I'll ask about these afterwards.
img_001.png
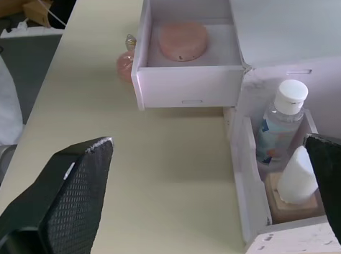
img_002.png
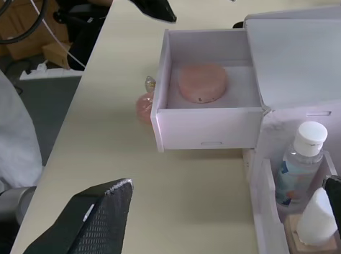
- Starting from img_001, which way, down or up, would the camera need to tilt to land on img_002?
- up
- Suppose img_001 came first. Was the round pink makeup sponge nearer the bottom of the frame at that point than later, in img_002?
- no
